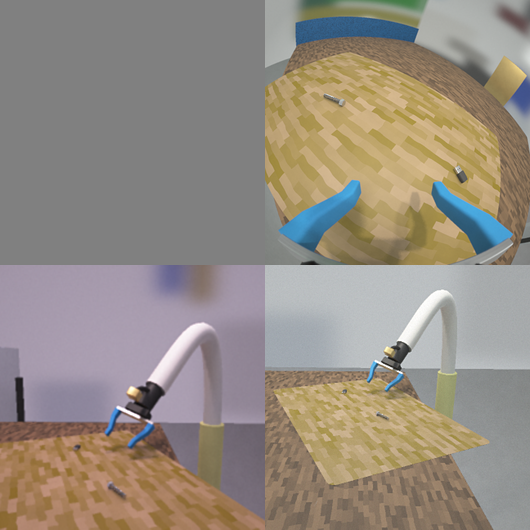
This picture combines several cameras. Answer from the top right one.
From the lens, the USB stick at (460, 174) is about 6.7 inches away.
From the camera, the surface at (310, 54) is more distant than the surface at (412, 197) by 8.3 inches.
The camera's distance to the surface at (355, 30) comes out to 26.0 inches.
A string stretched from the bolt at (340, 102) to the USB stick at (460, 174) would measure 9.8 inches.
